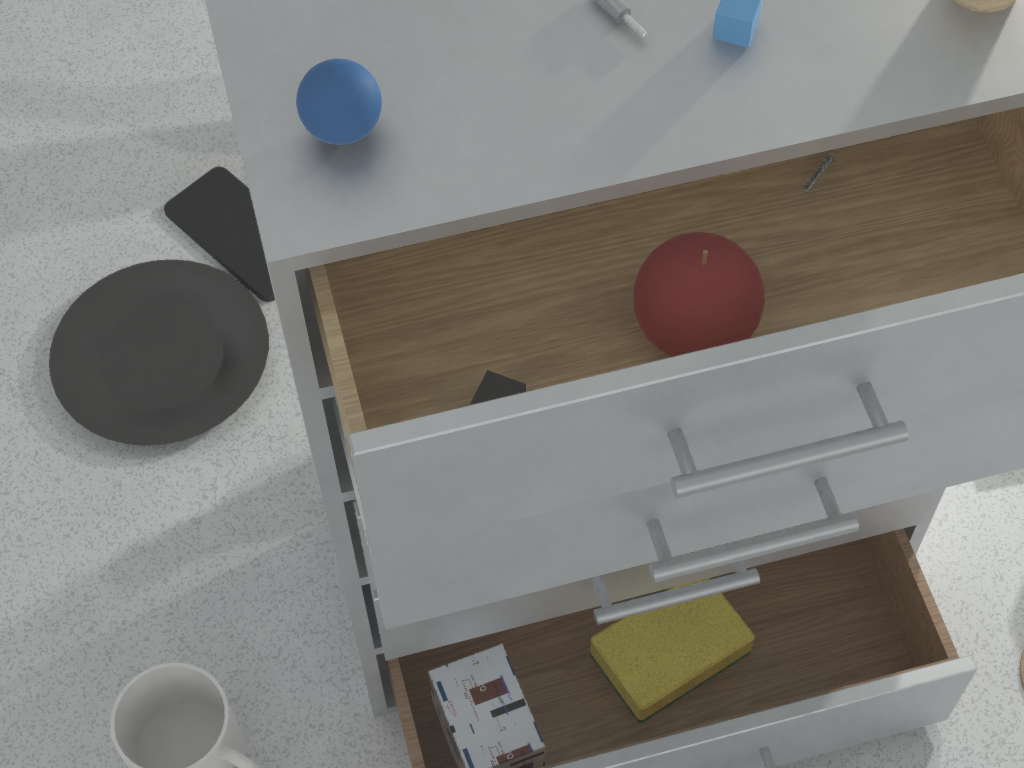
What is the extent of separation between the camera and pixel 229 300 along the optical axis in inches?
62.38

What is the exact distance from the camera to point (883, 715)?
131.0 centimetres

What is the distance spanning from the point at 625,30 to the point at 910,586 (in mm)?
613

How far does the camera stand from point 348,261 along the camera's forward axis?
3.237 feet

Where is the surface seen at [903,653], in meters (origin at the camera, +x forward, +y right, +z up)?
(1.396, 0.319, -0.219)

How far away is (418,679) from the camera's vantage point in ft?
4.559

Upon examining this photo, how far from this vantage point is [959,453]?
101.2 cm

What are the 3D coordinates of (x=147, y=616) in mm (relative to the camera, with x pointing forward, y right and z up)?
(1437, -305, -195)

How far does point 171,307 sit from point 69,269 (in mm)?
112

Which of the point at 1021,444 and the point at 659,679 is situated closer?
the point at 1021,444

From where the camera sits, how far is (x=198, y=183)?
165.8 centimetres

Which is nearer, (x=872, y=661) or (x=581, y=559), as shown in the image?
(x=581, y=559)

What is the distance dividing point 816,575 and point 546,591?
0.302m

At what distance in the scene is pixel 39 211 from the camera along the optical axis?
5.425 ft

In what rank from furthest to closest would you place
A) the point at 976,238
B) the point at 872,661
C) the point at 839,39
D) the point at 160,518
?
the point at 160,518, the point at 872,661, the point at 976,238, the point at 839,39

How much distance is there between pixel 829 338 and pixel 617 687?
608 millimetres

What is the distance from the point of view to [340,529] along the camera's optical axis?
109.4cm
